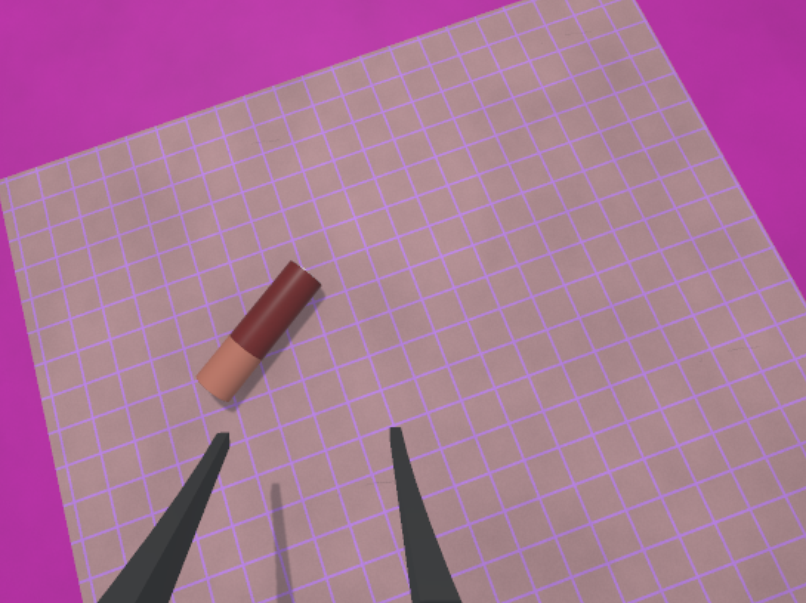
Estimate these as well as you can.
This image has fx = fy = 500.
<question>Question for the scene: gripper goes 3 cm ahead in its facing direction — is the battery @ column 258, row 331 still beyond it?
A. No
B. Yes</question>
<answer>B</answer>
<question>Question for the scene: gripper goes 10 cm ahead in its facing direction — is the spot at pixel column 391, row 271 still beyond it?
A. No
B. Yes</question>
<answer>A</answer>
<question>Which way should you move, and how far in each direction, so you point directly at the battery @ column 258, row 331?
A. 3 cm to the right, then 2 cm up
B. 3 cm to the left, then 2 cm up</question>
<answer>B</answer>
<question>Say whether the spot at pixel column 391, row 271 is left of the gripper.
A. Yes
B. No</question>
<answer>B</answer>
